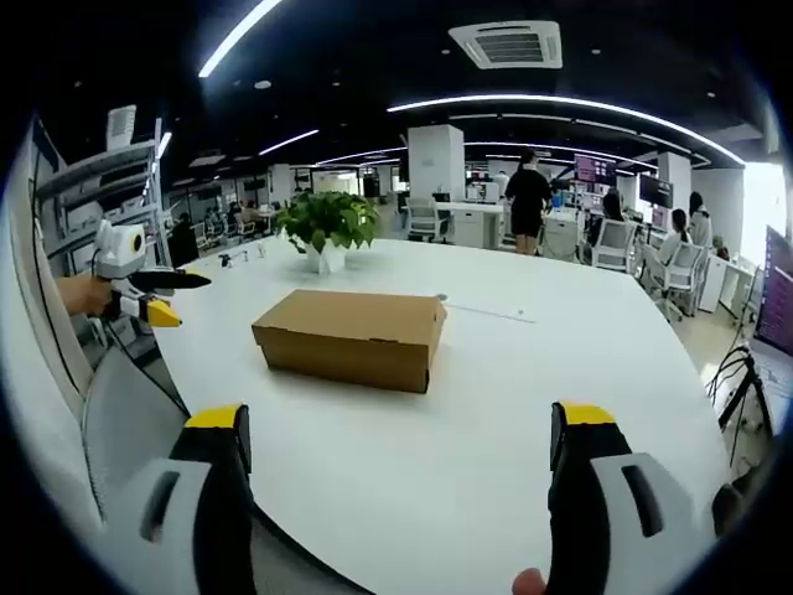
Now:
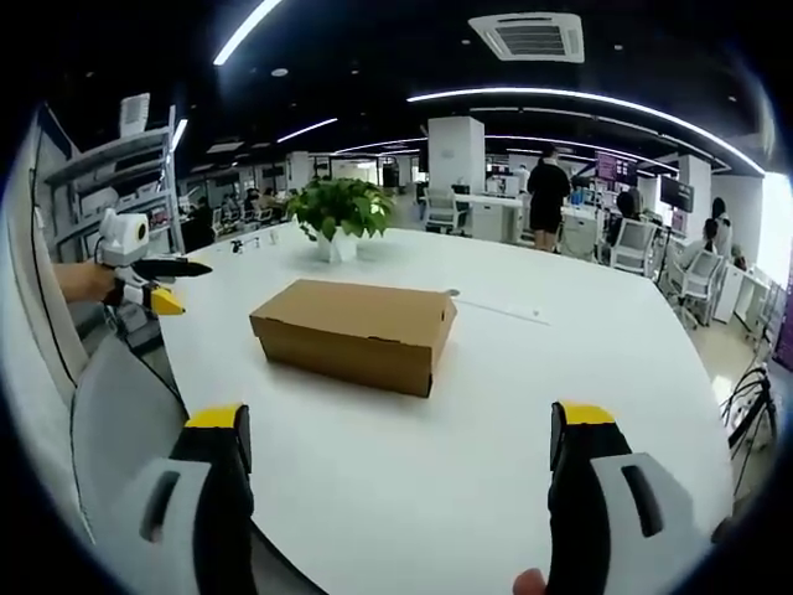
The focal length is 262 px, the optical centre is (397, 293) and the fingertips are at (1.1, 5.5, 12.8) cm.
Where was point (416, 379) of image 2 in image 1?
[414, 376]
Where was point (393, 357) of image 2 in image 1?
[391, 357]
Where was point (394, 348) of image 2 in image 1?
[392, 349]
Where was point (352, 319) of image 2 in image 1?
[350, 324]
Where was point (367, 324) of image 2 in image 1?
[365, 327]
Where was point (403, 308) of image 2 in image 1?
[397, 312]
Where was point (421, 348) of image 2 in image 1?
[418, 346]
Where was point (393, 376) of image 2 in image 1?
[391, 375]
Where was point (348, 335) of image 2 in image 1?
[348, 338]
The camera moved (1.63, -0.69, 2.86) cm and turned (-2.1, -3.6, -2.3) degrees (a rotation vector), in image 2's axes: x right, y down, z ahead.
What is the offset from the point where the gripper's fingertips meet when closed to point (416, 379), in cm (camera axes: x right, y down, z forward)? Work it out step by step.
Match in image 1: (414, 376)
Lens distortion: small
Without the rotation = (414, 376) rotated by (2.1, 3.6, 2.3) degrees = (427, 367)
Disparity in y = 367 - 379 = -12 px
Pixels from centre = 367 - 293 = 74 px
Depth = (focal length * move down - pixels from centre * move ahead) / disparity = (262 * (-0.69) - 74 * 2.86) / (-12) = (-180.78 - 211.64) / (-12) = -392.42 / (-12) = 32.7 cm
Right of the camera ~ 2.6 cm
Down from the camera ~ 11.4 cm
Offset = (right, down, depth) - fingertips = (2.6, 11.4, 32.7) - (1.1, 5.5, 12.8) = (1.5, 5.9, 19.9) cm
Between the fingers? no
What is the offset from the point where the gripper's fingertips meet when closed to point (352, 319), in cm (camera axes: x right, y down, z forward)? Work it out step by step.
Match in image 1: (350, 324)
Lens distortion: small
Without the rotation = (350, 324) rotated by (2.1, 3.6, 2.3) degrees = (366, 313)
Disparity in x = 366 - 352 = 14 px
Pixels from centre = 366 - 397 = -31 px
Depth = (focal length * move right - pixels from centre * move ahead) / disparity = (262 * 1.63 - (-31) * 2.86) / 14 = (427.06 - (-88.66)) / 14 = 515.72 / 14 = 36.8 cm
Right of the camera = (x - centre x) * depth / focal length = (352 - 397) * 36.8 / 262 = -6.3 cm
Down from the camera = (y - centre y) * depth / focal length = (319 - 293) * 36.8 / 262 = 3.7 cm
Offset = (right, down, depth) - fingertips = (-6.3, 3.7, 36.8) - (1.1, 5.5, 12.8) = (-7.4, -1.8, 24.0) cm
Between the fingers? no
